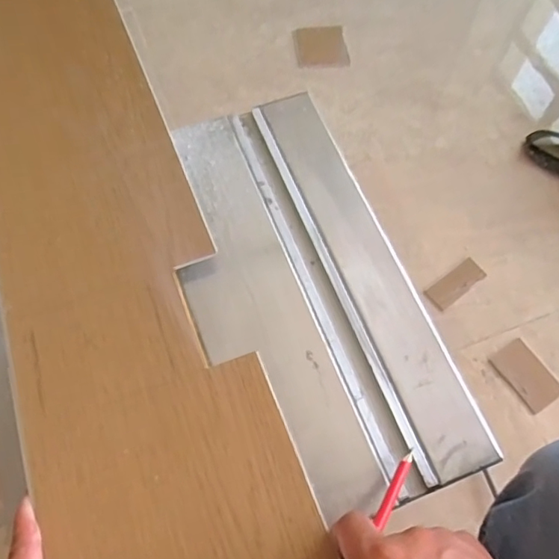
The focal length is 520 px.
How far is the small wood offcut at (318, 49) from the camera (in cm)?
94.6
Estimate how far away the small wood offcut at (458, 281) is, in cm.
76.3
